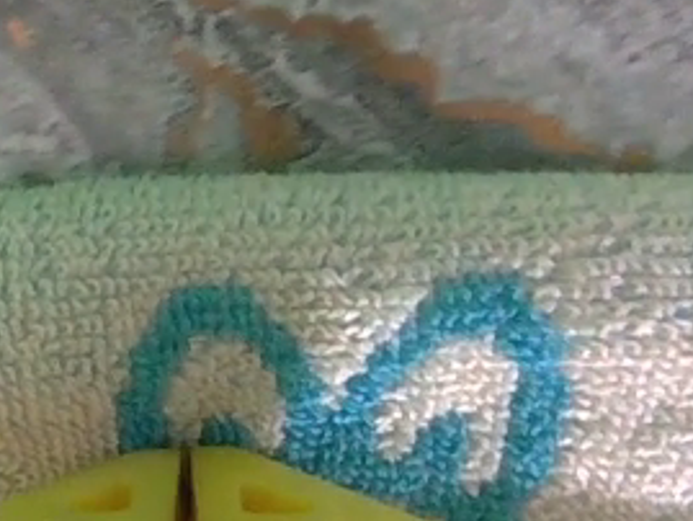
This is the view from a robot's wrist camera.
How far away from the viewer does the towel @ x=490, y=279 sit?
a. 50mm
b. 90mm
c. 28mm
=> b
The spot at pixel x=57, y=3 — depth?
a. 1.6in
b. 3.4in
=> b
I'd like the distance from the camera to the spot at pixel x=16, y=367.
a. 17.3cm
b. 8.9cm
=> b
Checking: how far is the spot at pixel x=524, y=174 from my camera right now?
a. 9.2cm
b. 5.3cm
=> a
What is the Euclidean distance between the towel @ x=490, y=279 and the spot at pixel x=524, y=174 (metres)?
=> 0.010m
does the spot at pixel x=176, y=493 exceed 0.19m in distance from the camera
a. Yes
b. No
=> b
